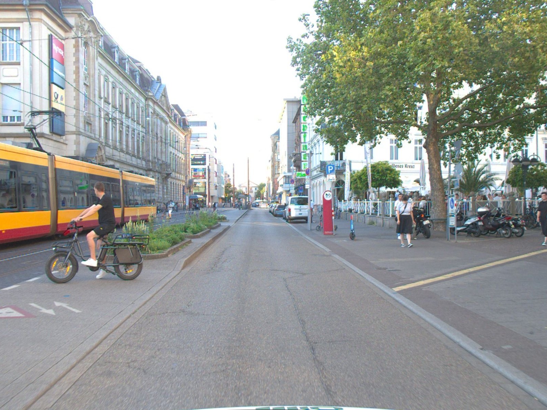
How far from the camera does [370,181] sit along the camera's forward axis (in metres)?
35.8

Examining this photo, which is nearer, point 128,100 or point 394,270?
point 394,270

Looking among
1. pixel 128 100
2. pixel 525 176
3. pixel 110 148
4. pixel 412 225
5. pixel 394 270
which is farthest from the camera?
pixel 128 100

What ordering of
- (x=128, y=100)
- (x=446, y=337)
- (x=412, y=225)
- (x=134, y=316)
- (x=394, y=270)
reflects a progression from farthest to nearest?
(x=128, y=100), (x=412, y=225), (x=394, y=270), (x=134, y=316), (x=446, y=337)

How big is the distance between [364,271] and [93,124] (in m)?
48.1

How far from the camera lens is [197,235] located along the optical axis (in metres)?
21.7

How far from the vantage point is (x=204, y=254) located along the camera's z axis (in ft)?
55.8

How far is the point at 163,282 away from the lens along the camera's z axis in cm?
1100

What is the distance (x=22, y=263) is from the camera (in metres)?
14.4

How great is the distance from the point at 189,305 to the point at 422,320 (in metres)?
3.46

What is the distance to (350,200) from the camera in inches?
1788

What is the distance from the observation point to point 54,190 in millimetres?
21559

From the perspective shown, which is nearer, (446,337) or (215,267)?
(446,337)

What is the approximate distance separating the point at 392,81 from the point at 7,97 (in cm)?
3495

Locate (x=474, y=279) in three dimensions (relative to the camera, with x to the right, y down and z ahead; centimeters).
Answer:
(396, 141, 1093)

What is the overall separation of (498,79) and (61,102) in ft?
126

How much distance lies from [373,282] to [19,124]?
4241 cm

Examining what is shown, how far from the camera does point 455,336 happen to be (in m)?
6.62

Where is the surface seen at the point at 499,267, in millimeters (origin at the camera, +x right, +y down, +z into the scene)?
(5185, 1359, 12693)

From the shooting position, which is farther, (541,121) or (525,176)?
(525,176)

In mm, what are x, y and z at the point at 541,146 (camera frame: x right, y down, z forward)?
(30695, -6381, 63410)

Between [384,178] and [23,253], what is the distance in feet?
83.9

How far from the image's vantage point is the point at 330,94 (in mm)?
25365
